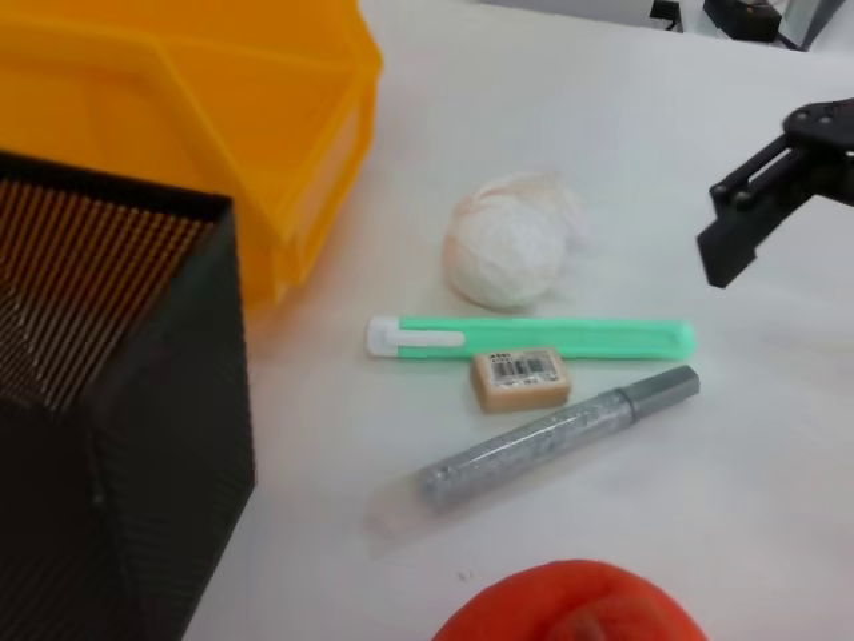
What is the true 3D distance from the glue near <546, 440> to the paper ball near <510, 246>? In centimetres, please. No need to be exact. 8 cm
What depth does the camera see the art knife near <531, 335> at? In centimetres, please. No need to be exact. 32 cm
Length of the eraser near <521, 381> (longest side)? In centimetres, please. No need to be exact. 4 cm
